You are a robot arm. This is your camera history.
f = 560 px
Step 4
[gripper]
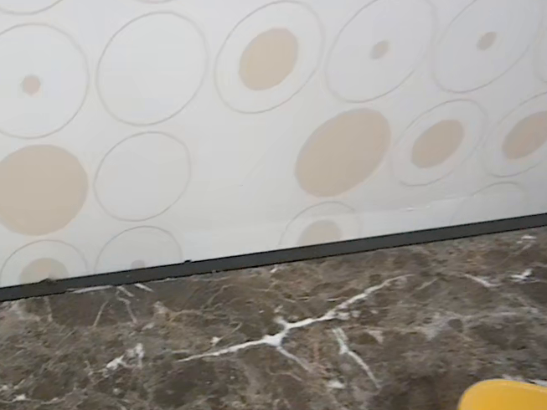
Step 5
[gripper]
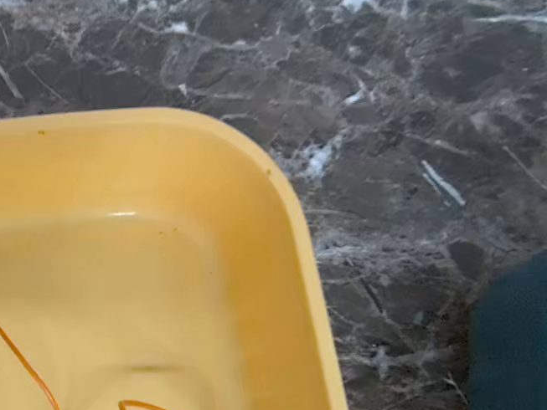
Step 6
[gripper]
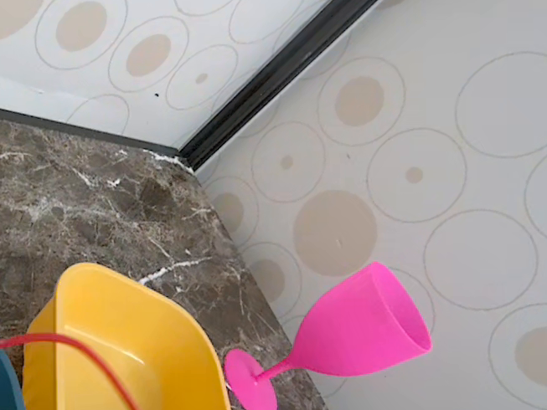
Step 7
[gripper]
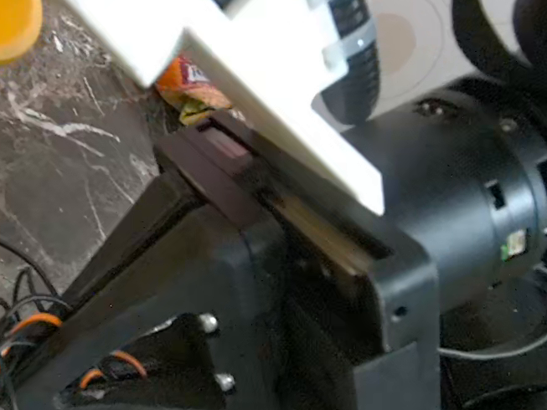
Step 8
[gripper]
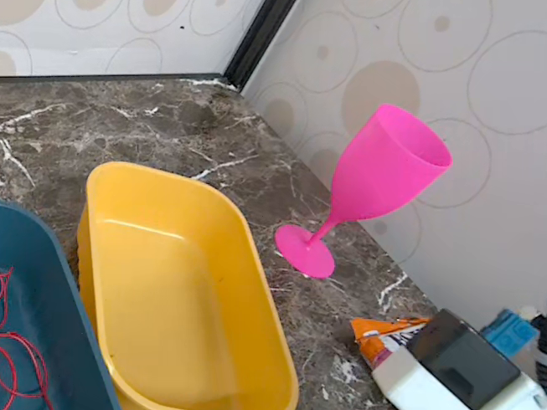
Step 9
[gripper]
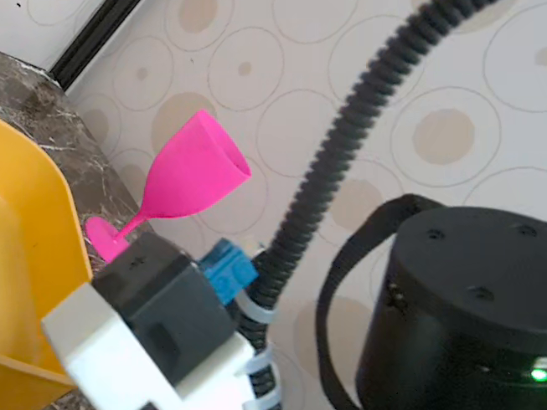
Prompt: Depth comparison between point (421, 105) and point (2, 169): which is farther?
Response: Point (421, 105).

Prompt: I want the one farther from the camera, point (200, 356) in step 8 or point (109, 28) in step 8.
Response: Point (109, 28) in step 8.

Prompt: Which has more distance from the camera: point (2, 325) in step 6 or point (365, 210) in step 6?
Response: Point (365, 210) in step 6.

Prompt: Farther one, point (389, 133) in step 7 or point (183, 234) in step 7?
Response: Point (389, 133) in step 7.

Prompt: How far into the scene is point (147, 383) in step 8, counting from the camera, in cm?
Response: Roughly 44.4 cm.

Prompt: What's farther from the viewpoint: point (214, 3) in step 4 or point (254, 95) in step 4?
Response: Point (254, 95) in step 4.

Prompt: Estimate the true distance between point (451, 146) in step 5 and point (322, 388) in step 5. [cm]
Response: Roughly 16.4 cm.

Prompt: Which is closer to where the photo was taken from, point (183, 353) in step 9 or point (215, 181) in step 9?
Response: Point (183, 353) in step 9.

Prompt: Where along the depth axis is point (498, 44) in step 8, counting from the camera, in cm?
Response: Roughly 77.6 cm.

